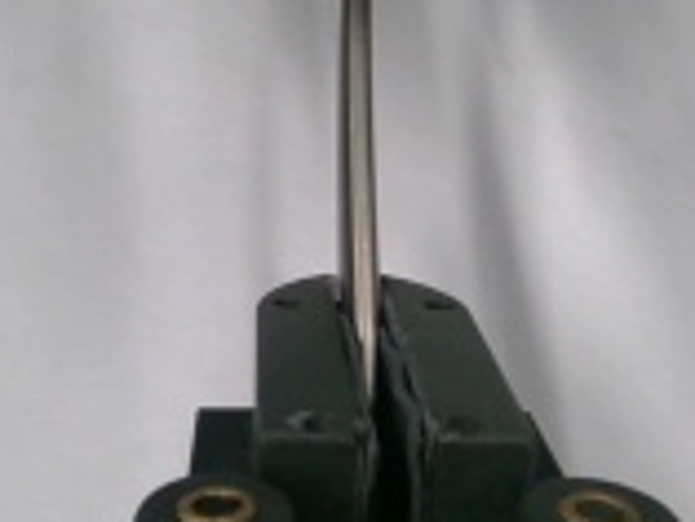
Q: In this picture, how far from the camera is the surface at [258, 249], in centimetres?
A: 15.3
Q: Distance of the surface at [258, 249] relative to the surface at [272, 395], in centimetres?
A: 7.4
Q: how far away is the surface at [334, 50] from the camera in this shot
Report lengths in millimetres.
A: 168
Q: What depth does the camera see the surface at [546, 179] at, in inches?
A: 6.0
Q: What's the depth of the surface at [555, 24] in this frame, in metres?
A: 0.165
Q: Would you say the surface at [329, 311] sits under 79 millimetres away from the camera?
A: No
